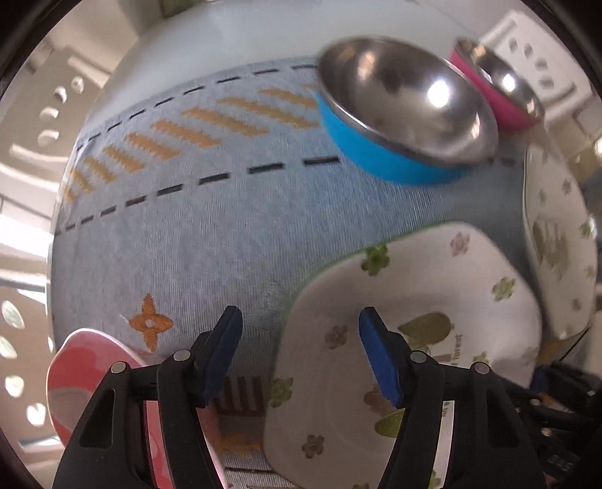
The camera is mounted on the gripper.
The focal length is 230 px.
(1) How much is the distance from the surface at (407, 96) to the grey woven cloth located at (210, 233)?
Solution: 17.2 cm.
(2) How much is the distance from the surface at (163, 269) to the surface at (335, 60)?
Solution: 18.3 cm.
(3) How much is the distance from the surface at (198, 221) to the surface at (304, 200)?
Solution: 7.6 cm.
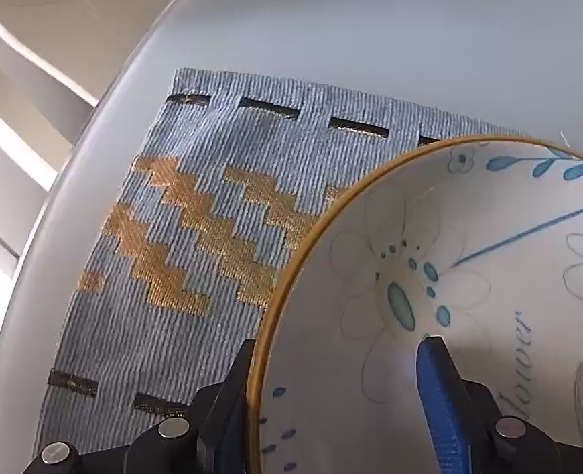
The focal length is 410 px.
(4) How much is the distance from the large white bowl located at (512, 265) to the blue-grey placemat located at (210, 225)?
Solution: 11.4 cm.
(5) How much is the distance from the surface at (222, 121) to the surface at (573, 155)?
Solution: 14.8 cm.
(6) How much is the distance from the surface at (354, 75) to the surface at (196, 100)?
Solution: 7.8 cm.
